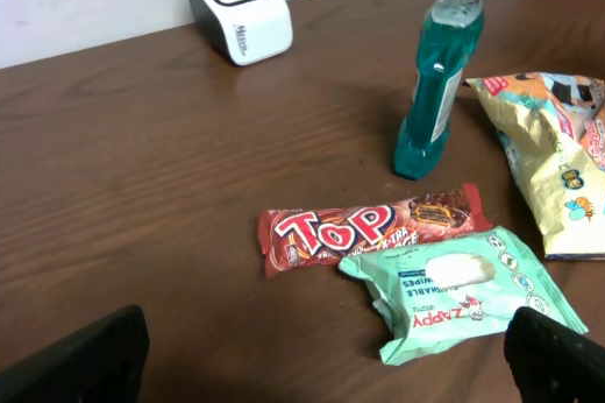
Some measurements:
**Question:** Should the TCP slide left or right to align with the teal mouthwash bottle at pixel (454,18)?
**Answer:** Right.

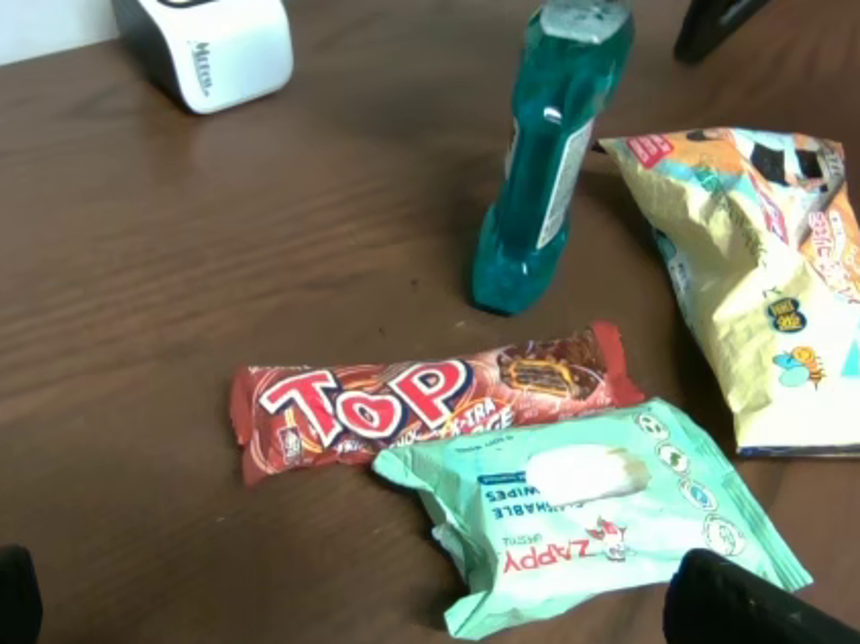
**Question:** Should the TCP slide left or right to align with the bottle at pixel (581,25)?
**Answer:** Right.

